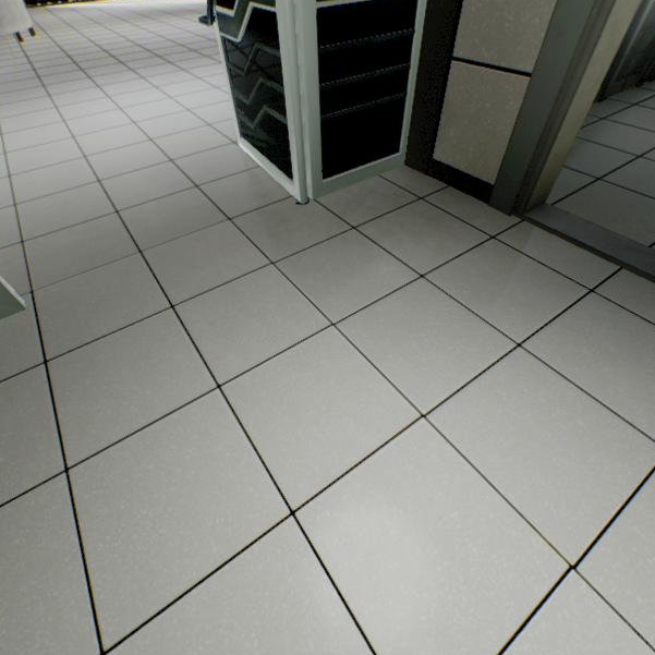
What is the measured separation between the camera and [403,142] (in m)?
2.23

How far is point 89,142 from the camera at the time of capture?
9.19 feet

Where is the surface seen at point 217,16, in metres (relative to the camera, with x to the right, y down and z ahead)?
(-0.64, -1.82, 2.03)

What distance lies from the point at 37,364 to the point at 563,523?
1818mm

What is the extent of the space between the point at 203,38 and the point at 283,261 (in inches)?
239

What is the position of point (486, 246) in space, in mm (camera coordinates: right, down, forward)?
(786, -398, 1735)

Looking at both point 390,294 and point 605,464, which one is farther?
point 390,294

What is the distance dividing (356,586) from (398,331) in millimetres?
840

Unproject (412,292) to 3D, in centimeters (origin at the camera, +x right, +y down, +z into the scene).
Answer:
(37, -15, 153)

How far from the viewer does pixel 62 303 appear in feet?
5.07

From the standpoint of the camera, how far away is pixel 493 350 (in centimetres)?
131

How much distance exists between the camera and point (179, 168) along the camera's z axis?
2.43 m

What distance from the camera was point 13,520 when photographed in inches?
37.9

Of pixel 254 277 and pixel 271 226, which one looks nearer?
pixel 254 277

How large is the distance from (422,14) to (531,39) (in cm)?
60

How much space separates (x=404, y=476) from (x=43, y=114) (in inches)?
176

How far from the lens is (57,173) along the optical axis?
2430 mm

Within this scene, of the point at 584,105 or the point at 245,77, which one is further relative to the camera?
the point at 245,77

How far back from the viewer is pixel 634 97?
310cm

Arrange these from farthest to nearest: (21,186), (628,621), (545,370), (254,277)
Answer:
(21,186), (254,277), (545,370), (628,621)

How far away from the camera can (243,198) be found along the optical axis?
83.4 inches

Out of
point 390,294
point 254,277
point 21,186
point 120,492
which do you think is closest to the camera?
point 120,492

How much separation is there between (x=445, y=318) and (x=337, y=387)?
546 mm
